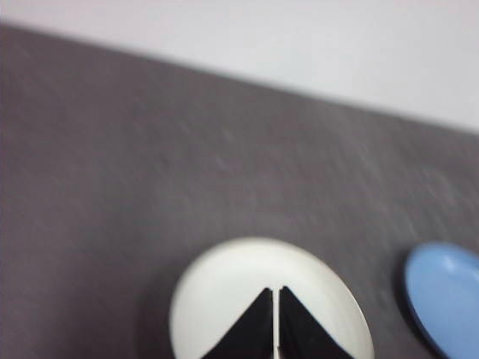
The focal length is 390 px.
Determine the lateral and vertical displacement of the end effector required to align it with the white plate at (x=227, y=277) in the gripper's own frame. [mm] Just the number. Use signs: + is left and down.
53, 146
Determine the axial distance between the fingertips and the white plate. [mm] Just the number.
256
